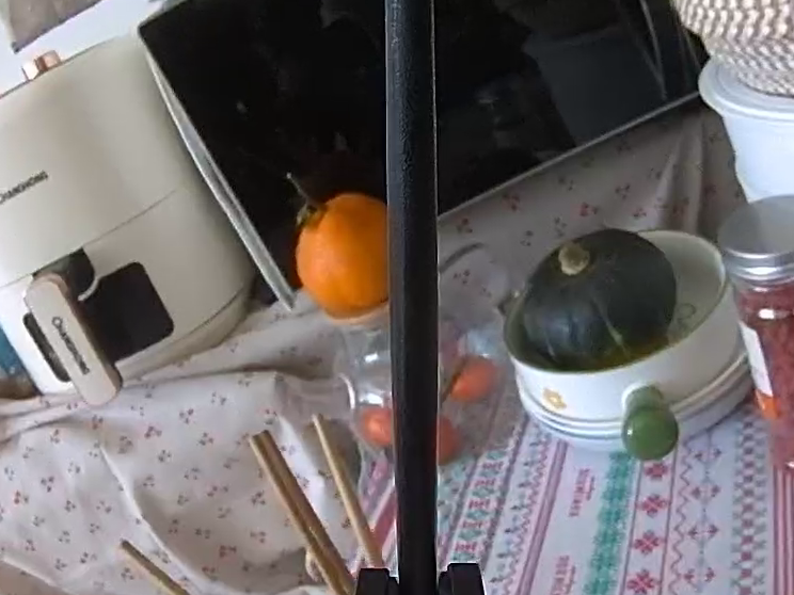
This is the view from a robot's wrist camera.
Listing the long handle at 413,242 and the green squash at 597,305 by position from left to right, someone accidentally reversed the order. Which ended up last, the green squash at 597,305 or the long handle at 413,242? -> the long handle
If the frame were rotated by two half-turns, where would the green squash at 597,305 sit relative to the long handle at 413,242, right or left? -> right
